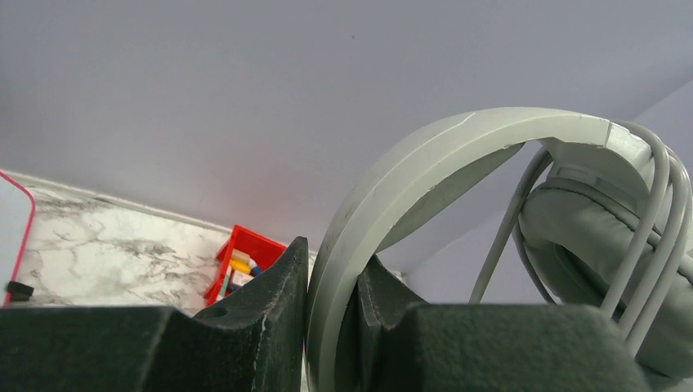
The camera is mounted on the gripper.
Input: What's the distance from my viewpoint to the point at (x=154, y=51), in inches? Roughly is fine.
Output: 19 inches, roughly.
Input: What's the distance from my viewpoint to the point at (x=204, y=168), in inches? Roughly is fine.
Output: 26 inches, roughly.
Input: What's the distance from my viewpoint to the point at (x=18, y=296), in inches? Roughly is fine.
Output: 19 inches, roughly.
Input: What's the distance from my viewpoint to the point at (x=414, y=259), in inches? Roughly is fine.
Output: 42 inches, roughly.
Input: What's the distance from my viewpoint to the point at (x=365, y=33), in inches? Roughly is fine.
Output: 20 inches, roughly.
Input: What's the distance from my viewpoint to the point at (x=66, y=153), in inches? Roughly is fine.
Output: 23 inches, roughly.
